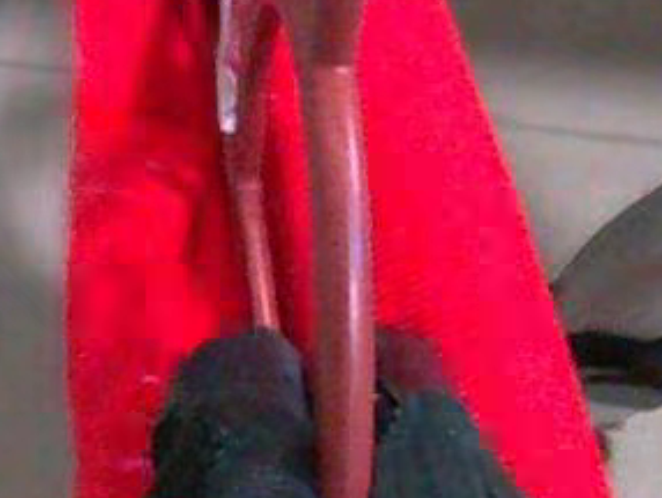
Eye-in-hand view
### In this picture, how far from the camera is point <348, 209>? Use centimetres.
6.6 centimetres.

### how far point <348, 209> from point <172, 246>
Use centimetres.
Just about 7.2 centimetres.

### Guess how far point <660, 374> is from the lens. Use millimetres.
I'd say 579 millimetres.

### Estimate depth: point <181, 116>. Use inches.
The depth is 5.7 inches.

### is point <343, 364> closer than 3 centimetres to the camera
No.

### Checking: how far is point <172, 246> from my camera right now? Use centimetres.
13.4 centimetres or so.

